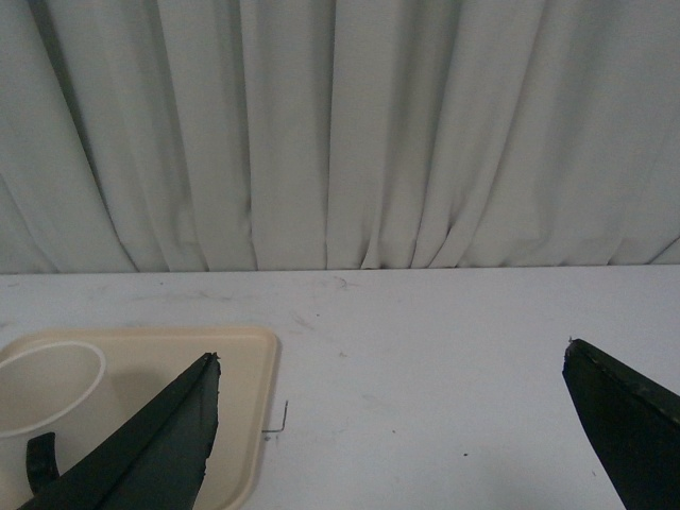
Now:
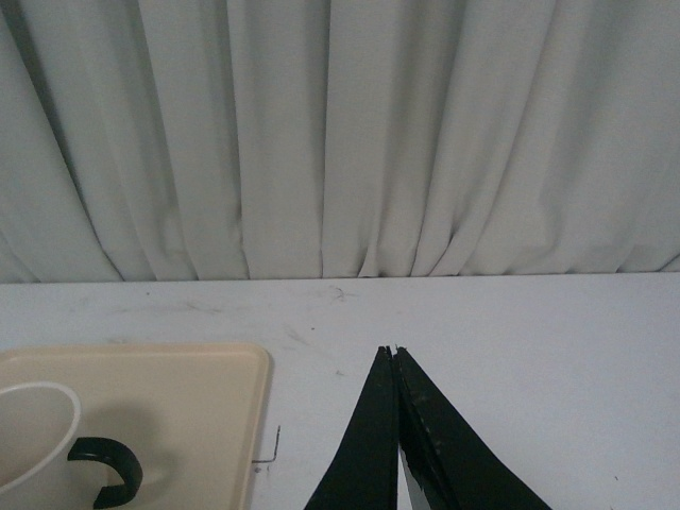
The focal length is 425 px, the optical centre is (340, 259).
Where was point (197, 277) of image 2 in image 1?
[207, 268]
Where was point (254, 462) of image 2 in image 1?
[264, 432]
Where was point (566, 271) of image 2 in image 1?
[559, 263]
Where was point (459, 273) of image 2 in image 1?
[457, 265]
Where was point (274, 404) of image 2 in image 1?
[282, 381]
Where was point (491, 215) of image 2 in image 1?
[486, 209]
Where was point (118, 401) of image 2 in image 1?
[137, 378]
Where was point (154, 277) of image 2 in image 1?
[167, 268]
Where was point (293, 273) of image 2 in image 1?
[299, 265]
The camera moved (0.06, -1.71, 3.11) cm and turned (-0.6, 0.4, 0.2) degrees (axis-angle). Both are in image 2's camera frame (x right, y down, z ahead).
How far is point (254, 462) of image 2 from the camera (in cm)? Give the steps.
In image 1: (264, 432)
Lens distortion: small
Without the rotation = (264, 432) rotated by (0.6, -0.4, -0.2) degrees = (262, 427)
Parallax in y = 427 - 462 = -35 px
Pixels from centre = 427 - 259 = 168 px
Depth = (focal length * move down - pixels from centre * move ahead) / parallax = (425 * (-1.71) - 168 * 3.11) / (-35) = (-726.75 - 522.48) / (-35) = -1249.23 / (-35) = 35.7 cm
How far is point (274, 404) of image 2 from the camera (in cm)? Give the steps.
In image 1: (282, 381)
Lens distortion: small
Without the rotation = (282, 381) rotated by (0.6, -0.4, -0.2) degrees = (280, 377)
Parallax in y = 377 - 404 = -27 px
Pixels from centre = 377 - 259 = 118 px
Depth = (focal length * move down - pixels from centre * move ahead) / parallax = (425 * (-1.71) - 118 * 3.11) / (-27) = (-726.75 - 366.98) / (-27) = -1093.73 / (-27) = 40.5 cm
